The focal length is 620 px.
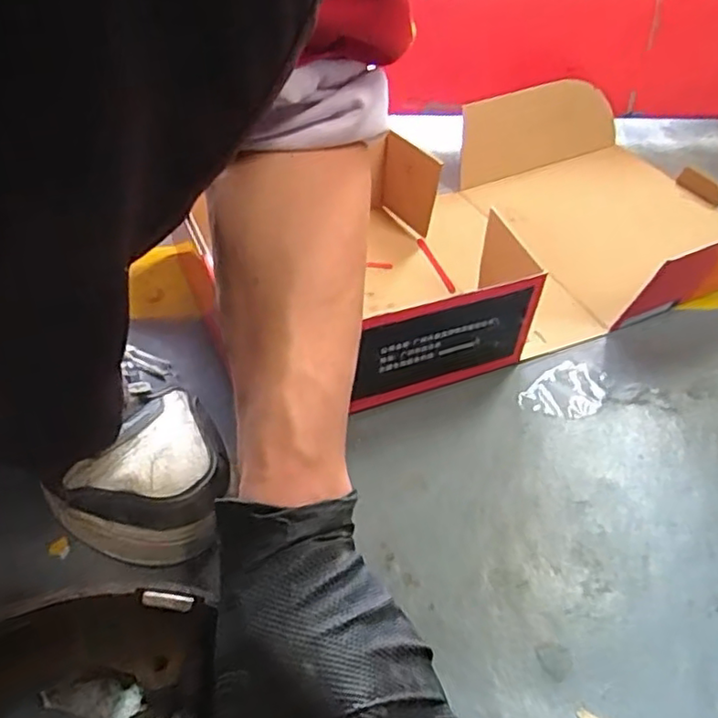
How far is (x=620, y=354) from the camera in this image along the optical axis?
532 millimetres

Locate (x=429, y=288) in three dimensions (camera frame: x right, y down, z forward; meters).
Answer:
(0.067, -0.067, 0.590)

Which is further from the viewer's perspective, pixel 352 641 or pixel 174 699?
pixel 174 699

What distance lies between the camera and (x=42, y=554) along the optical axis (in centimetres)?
37.8

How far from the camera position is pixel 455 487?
424mm

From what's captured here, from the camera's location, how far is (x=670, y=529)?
0.406m

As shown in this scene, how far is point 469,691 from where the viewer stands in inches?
13.10

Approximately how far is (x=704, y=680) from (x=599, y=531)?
0.095 metres

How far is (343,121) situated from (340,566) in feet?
0.710

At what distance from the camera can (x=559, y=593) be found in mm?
372

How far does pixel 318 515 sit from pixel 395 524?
131 mm

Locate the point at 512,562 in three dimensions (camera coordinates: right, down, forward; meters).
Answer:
(0.094, 0.125, 0.383)

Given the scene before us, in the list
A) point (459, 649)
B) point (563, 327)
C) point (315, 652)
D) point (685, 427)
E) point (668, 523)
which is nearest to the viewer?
point (315, 652)

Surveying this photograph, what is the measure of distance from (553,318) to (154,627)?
1.394 feet

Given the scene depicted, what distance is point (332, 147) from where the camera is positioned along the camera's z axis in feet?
1.082

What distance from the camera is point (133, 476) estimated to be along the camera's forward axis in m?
0.360

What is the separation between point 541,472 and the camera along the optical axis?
1.418 feet

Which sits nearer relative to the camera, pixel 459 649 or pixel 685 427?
pixel 459 649

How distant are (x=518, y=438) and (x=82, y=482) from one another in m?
0.292

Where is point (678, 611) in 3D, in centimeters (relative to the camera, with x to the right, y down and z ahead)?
(19.0, 15.0, 37.1)

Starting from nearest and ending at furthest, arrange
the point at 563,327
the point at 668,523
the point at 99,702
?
1. the point at 99,702
2. the point at 668,523
3. the point at 563,327

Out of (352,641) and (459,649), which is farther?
(459,649)

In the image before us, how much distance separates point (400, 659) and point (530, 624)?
0.393ft
